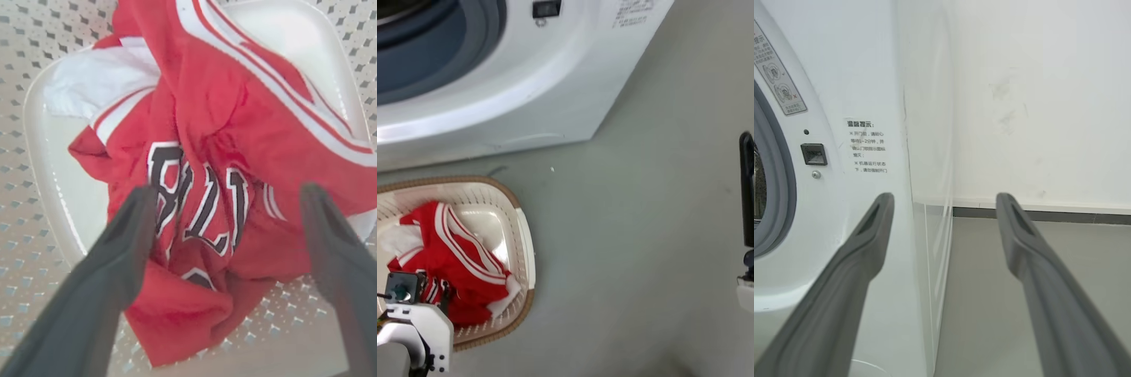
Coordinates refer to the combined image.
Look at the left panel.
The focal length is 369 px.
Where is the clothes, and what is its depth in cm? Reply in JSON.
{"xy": [222, 101], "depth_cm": 17.1}
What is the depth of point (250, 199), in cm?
19.6
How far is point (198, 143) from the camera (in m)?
0.18
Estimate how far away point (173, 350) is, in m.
0.17
